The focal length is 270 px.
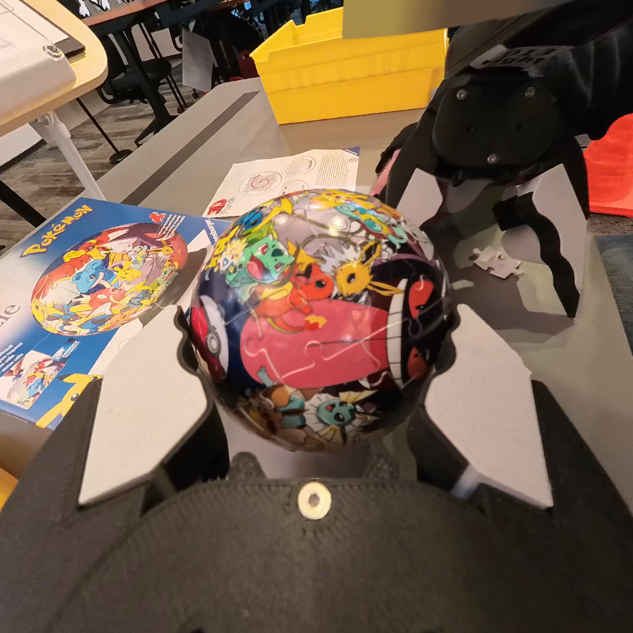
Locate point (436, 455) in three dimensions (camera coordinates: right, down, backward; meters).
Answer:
(0.029, 0.034, -0.065)

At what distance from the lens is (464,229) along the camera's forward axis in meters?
0.260

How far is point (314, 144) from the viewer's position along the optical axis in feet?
1.403

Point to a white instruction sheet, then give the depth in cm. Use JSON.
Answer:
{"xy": [291, 178], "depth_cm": 38.1}

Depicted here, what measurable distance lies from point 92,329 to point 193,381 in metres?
0.162

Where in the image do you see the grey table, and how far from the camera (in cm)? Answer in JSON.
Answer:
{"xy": [192, 178], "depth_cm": 44.7}

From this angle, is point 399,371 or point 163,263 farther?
point 163,263

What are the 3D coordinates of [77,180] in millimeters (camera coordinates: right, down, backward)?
(-2285, -1299, -2537)

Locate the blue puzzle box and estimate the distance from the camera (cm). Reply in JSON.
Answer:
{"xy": [85, 294], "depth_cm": 20.4}

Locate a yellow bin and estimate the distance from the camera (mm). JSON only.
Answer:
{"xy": [346, 75], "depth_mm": 409}

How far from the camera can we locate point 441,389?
75 mm

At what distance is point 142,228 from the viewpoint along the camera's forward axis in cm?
24.3

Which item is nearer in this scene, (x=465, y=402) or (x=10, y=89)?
(x=465, y=402)

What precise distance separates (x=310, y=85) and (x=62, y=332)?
1.602 ft

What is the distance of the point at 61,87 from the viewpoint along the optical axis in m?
0.239

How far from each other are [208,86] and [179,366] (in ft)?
13.072

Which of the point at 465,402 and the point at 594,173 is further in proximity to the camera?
the point at 594,173

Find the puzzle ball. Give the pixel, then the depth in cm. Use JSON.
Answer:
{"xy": [320, 318], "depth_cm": 8.5}

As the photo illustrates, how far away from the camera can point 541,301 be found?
20.2 cm

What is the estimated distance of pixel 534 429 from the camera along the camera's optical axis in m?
0.065

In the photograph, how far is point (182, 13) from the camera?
1797 millimetres

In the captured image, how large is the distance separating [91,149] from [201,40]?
5.502ft
